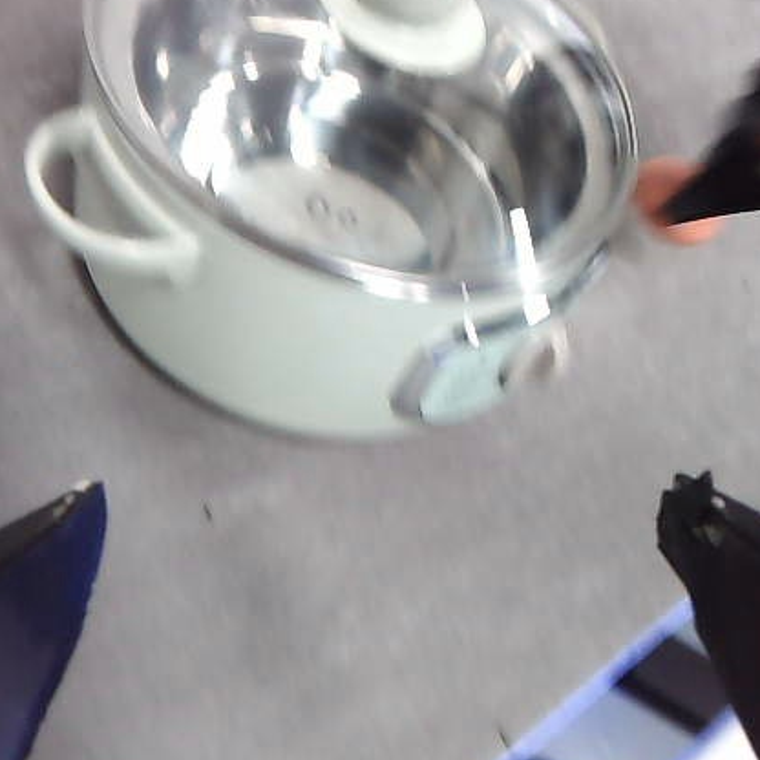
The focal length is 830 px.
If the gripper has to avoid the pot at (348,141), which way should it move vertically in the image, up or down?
Down
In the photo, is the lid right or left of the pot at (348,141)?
Right
